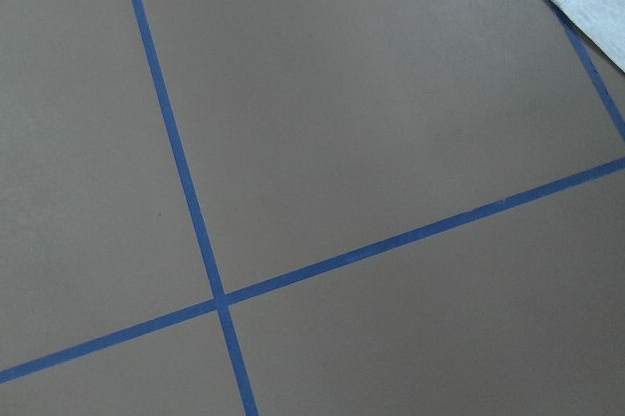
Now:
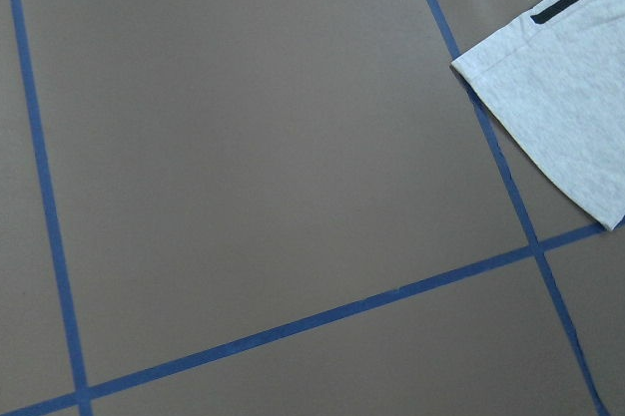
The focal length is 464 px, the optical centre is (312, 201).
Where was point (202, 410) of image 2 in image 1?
[328, 312]
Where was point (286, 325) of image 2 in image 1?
[399, 236]
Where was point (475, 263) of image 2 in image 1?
[578, 174]
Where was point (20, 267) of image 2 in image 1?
[156, 192]
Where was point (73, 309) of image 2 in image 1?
[205, 227]
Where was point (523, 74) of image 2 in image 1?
out of view
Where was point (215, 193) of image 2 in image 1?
[324, 120]
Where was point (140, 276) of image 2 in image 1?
[262, 196]
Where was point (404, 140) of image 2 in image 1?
[500, 63]
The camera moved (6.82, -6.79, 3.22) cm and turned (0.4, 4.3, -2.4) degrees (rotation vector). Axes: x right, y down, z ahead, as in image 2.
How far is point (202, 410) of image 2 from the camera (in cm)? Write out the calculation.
Match in image 1: (328, 312)
Lens distortion: small
Without the rotation = (328, 312) rotated by (-0.4, -4.3, 2.4) degrees = (288, 315)
Shift in y = 315 − 410 = -95 px
Pixels from centre = 315 − 201 = 114 px
Depth = (focal length × move down − pixels from centre × move ahead) ÷ shift = (464 × (-6.79) − 114 × 3.22) ÷ (-95) = (-3150.56 − 367.08) ÷ (-95) = -3517.64 ÷ (-95) = 37.0 cm
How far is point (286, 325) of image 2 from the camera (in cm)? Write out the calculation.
Match in image 1: (399, 236)
Lens distortion: small
Without the rotation = (399, 236) rotated by (-0.4, -4.3, 2.4) degrees = (362, 242)
Shift in y = 242 − 325 = -83 px
Pixels from centre = 242 − 201 = 41 px
Depth = (focal length × move down − pixels from centre × move ahead) ÷ shift = (464 × (-6.79) − 41 × 3.22) ÷ (-83) = (-3150.56 − 132.02) ÷ (-83) = -3282.58 ÷ (-83) = 39.5 cm
